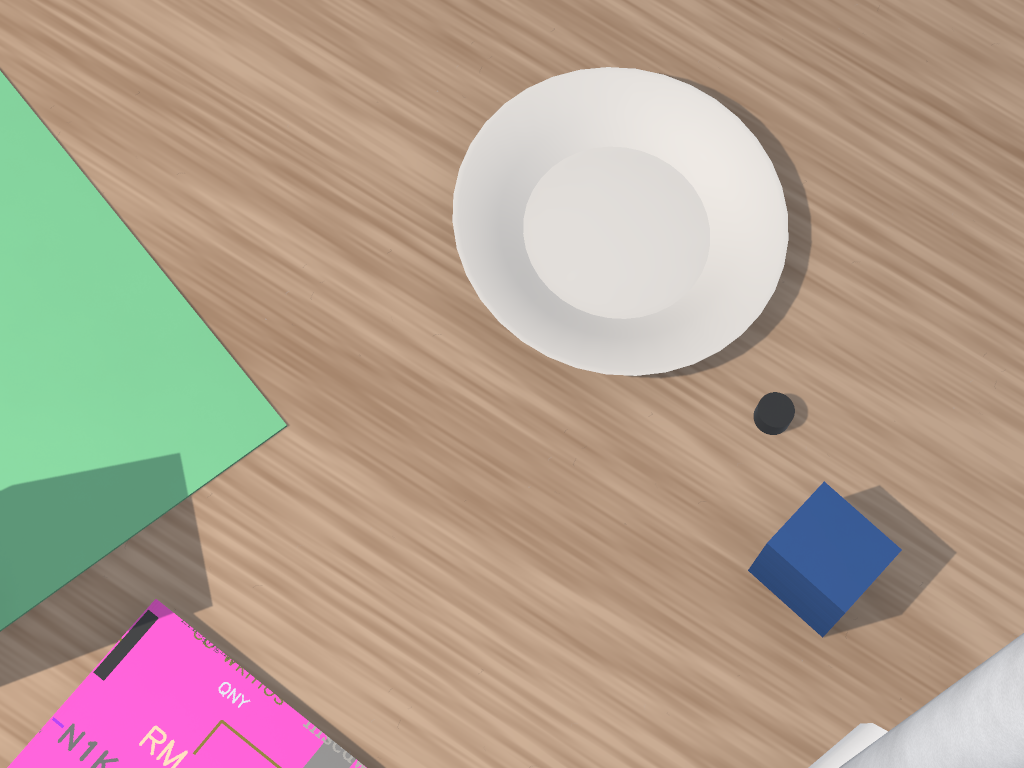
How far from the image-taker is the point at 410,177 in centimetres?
112.5

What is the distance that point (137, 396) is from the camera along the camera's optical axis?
1.07m

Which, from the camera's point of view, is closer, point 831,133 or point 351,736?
point 351,736

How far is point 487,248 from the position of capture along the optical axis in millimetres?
1099

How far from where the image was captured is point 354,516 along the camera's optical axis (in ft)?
3.47

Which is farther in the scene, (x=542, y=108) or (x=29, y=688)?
(x=542, y=108)

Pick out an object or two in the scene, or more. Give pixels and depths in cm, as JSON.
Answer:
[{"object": "cap", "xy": [774, 413], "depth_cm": 108.3}, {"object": "plate", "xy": [620, 221], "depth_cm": 112.2}]

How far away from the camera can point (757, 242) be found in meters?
1.11

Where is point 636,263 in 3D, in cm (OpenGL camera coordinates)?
(6.4, 6.2, -111.5)

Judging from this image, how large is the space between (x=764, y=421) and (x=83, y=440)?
0.34 metres

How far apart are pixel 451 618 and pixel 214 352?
0.18 meters

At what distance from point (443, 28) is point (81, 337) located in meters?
0.26

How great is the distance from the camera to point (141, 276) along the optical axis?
3.579 feet

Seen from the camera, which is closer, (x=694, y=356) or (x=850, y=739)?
(x=850, y=739)

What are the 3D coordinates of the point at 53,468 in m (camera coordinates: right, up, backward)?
(-0.223, -0.041, -1.052)

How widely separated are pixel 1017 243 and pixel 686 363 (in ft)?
0.66

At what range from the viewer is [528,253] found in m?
1.11

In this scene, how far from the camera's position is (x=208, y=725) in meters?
1.00
